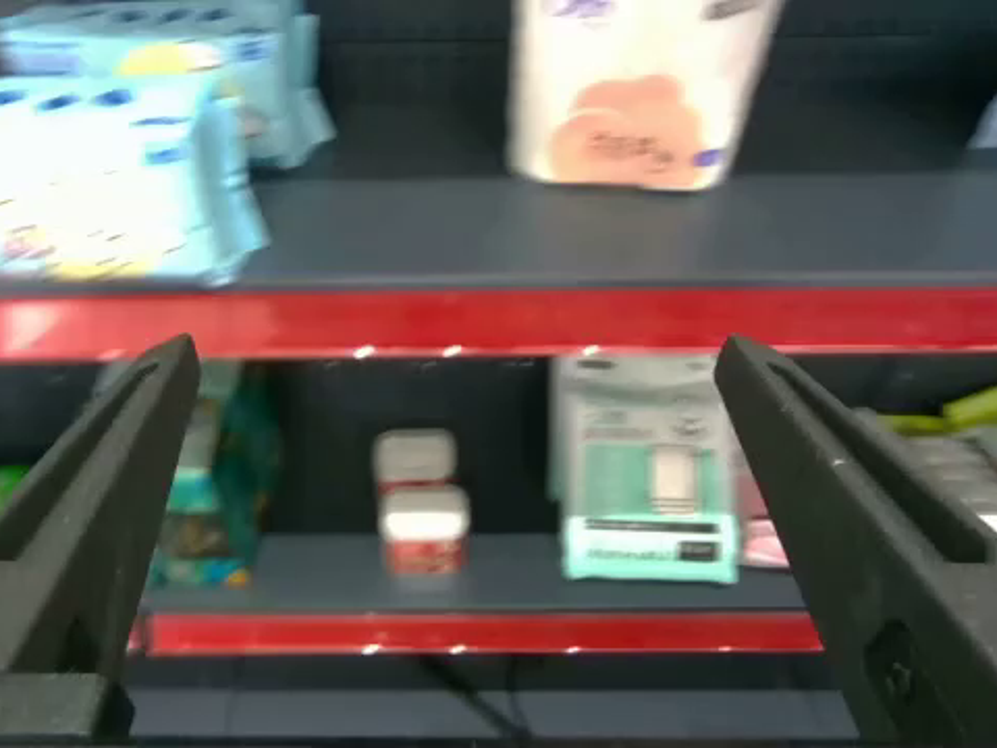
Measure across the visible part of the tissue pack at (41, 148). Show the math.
True span ≈ 11.2 cm
Edges: (41, 77), (41, 273)
Span in pixels = 273 - 77 = 196 px
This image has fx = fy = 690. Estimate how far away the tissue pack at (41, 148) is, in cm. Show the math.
Depth = focal length · true span / span in pixels = 690 · 11.2 / 196 = 39.4 cm
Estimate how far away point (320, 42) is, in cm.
60.5
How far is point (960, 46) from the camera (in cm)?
59.0
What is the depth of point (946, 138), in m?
0.545
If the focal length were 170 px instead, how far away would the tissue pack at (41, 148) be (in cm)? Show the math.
Depth = focal length · true span / span in pixels = 170 · 11.2 / 196 = 9.7 cm
